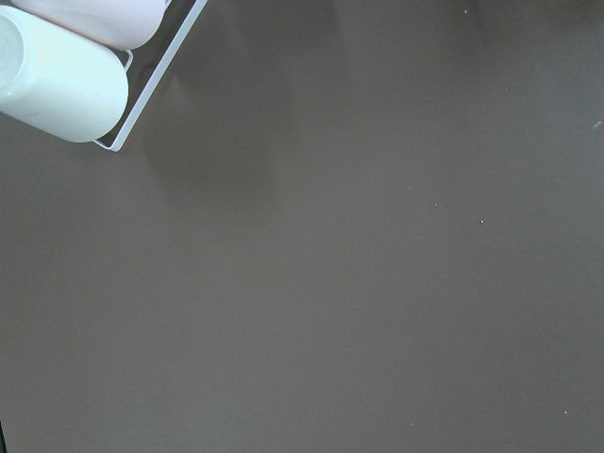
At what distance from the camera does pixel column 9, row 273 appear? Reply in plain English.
Somewhere near 417 mm.
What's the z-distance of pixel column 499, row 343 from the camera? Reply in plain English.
The depth is 383 mm.
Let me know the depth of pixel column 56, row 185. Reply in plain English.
Pixel column 56, row 185 sits about 411 mm away.
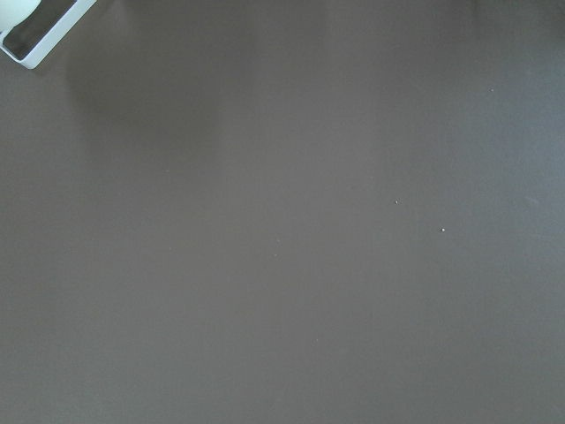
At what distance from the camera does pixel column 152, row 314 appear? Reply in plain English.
Somewhere near 308 mm.
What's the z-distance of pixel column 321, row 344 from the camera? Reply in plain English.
The depth is 313 mm.
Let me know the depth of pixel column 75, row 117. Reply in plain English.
Pixel column 75, row 117 sits about 306 mm away.
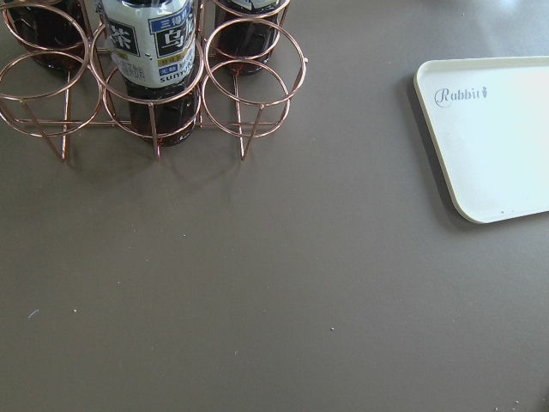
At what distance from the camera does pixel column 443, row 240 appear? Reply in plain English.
Somewhere near 463 mm.
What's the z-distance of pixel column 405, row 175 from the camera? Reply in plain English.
The depth is 476 mm.
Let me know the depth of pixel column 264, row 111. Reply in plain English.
Pixel column 264, row 111 sits about 456 mm away.
